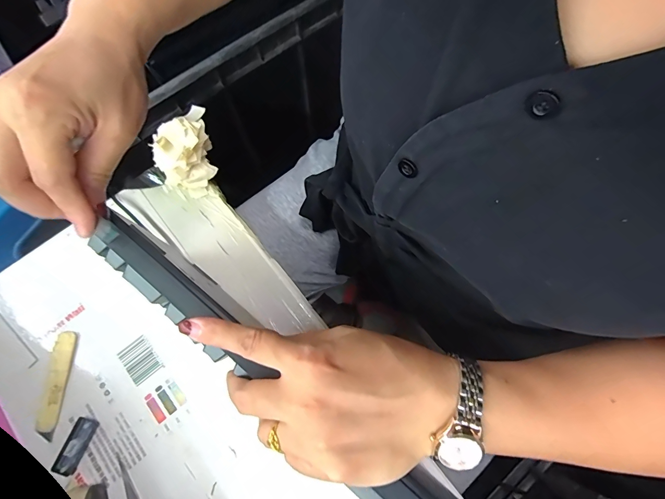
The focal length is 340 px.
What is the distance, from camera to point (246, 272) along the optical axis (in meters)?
0.382

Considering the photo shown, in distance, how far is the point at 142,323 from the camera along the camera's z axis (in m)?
0.365

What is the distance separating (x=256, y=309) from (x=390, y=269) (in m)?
0.149

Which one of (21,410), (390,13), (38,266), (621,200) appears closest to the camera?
(621,200)

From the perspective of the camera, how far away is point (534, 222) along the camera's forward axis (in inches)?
6.36

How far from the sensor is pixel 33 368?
0.354 meters

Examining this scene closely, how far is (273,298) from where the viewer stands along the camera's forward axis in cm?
37.4

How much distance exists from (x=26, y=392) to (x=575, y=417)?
478 millimetres

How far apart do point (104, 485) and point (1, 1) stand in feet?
2.356

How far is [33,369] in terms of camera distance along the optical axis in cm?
35.4

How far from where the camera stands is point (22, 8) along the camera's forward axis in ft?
1.835

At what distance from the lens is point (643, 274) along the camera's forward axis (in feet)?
0.481

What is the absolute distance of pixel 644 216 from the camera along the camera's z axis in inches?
5.31

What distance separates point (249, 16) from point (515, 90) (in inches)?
15.58

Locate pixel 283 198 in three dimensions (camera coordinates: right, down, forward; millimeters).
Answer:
(-67, -69, 462)

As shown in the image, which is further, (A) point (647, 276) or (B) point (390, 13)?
(B) point (390, 13)

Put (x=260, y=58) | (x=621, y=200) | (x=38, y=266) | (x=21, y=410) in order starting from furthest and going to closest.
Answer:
(x=260, y=58), (x=38, y=266), (x=21, y=410), (x=621, y=200)

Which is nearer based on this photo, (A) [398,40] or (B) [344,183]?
(A) [398,40]

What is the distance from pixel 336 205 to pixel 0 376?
1.274 ft

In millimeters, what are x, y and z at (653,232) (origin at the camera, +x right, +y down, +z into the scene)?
(127, -7, 135)

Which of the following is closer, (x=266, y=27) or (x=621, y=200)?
(x=621, y=200)

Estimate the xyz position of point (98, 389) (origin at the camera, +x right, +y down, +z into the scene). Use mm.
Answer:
(-238, 143, 348)

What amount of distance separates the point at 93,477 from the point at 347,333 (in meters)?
0.307
